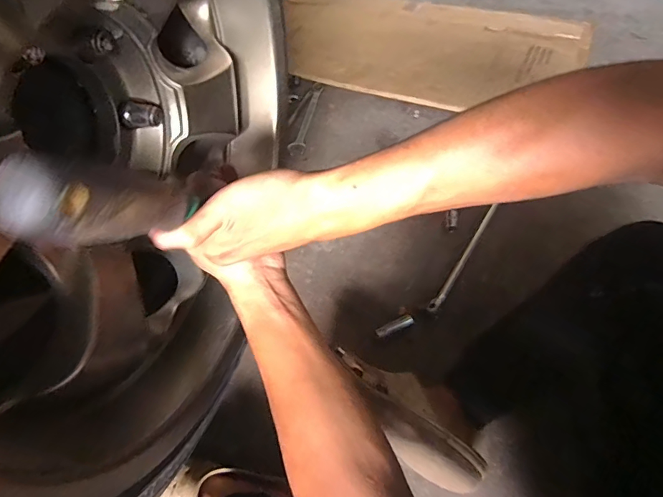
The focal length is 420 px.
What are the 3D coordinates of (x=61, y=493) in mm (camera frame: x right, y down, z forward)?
(-150, 136, 235)

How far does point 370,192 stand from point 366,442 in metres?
0.16

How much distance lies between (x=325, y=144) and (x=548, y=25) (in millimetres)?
873

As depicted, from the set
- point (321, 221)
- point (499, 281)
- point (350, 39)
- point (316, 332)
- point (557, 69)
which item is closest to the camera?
point (321, 221)

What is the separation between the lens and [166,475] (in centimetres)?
34.7

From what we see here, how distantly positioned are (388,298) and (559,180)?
57.8 cm

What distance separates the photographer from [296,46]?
50.43 inches

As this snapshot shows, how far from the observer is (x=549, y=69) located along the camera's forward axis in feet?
3.86

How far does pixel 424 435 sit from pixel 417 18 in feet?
4.29

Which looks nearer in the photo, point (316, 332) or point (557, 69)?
point (316, 332)

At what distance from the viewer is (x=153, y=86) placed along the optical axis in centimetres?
38.8

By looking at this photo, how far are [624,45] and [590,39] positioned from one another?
0.12 m

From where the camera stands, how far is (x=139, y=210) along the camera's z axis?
19.7 cm

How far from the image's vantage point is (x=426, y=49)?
4.244ft

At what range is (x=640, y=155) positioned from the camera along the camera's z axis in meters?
0.23

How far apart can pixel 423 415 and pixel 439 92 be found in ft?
2.84

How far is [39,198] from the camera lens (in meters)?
0.15

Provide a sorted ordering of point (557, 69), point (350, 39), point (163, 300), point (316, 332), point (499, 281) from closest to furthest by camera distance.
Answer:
1. point (316, 332)
2. point (163, 300)
3. point (499, 281)
4. point (557, 69)
5. point (350, 39)

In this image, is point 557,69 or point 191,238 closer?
point 191,238

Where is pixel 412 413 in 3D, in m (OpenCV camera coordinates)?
(0.105, 0.214, 0.548)

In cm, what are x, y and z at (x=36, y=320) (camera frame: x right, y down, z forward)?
(-19.3, 4.7, 27.8)

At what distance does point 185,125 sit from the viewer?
415 millimetres

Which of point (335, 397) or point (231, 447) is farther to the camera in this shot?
point (231, 447)
